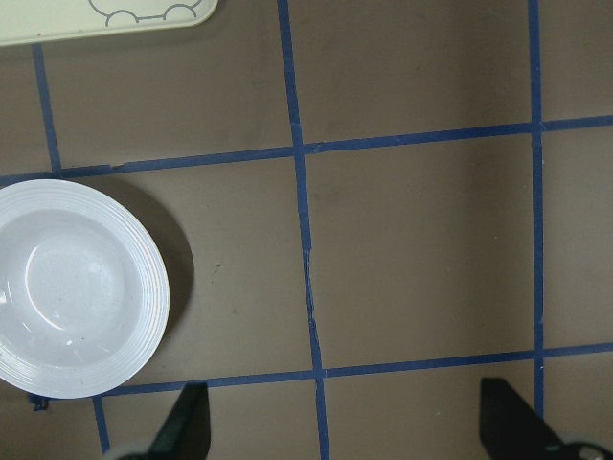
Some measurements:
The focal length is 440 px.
Query: What's the horizontal offset of the plate at 83,280 from the tool tip in this view?
Result: Left by 247 mm.
Query: How far forward, along the gripper's axis, is the plate at 83,280 from the tips of the jaws?
Result: Approx. 301 mm.
